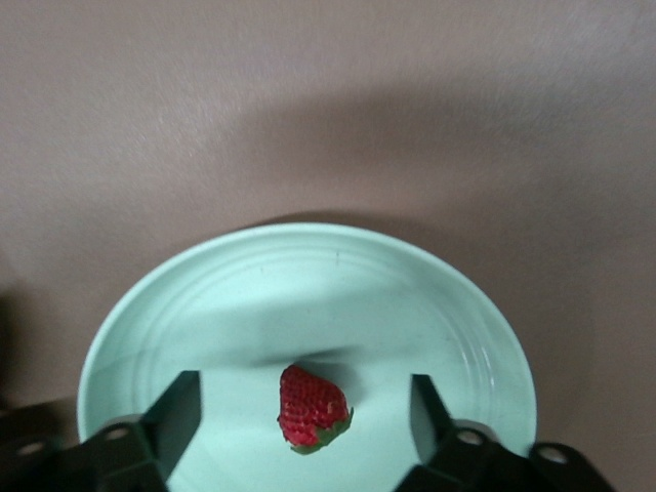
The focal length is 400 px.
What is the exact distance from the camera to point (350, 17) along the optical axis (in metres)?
0.150

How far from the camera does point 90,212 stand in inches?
6.71

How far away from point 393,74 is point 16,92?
0.149 metres

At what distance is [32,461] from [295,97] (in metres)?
0.140

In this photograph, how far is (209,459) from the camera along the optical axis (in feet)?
0.662

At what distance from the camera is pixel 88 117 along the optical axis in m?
0.159

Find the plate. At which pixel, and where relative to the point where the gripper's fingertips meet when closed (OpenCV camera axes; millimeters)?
(236, 400), offset (-36, 11, 28)

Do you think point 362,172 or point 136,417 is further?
point 362,172

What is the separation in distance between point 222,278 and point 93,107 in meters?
0.086

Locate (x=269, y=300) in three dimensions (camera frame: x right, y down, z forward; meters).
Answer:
(-0.028, 0.022, 0.177)

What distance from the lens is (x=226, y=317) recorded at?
0.179 meters

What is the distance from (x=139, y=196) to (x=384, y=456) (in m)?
0.170

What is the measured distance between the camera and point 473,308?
165 mm

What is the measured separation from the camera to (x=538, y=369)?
19.4cm

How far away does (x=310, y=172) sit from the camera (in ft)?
0.544

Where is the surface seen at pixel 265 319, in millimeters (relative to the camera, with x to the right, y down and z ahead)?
(-29, 31, 180)

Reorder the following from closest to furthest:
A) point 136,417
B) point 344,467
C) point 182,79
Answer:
1. point 136,417
2. point 182,79
3. point 344,467
